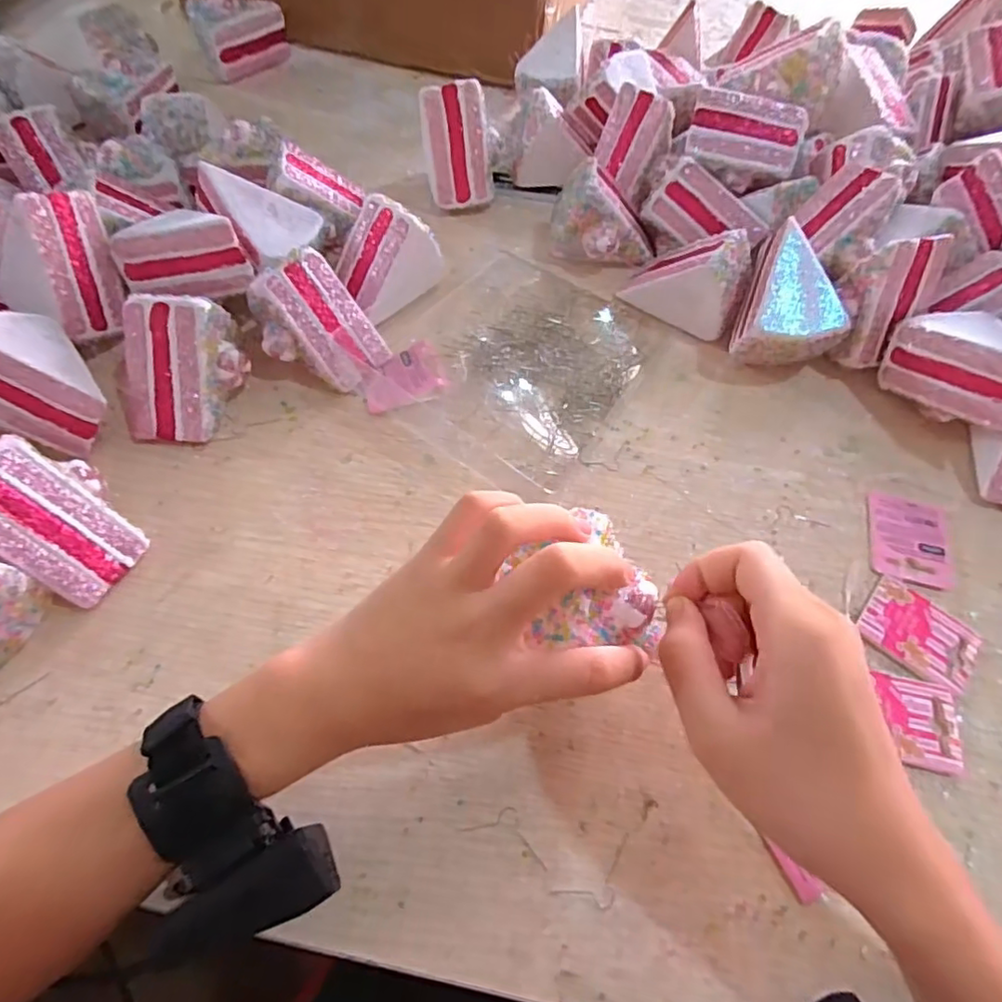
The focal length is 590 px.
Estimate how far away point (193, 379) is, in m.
0.336
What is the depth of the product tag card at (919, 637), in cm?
32.9
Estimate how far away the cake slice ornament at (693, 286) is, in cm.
43.5
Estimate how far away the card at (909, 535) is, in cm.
36.2
